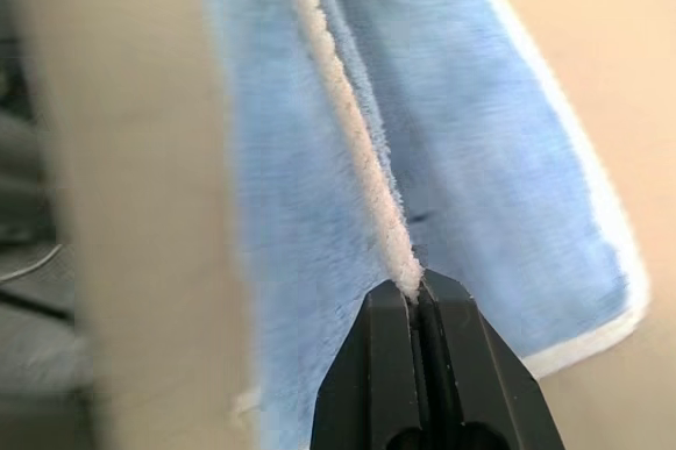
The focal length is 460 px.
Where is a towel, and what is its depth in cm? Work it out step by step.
Pixel: (500, 193)
Edges: (237, 239), (614, 196)
Apparent size = √((614 - 237)² + (239 - 196)²) = 379 px
Actual size ≈ 15.0 cm
Depth = focal length × actual size / apparent size = 460 × 15.0 / 379 = 18.2 cm
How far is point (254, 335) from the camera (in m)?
0.15
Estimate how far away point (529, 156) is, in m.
0.19
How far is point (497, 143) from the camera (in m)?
0.19
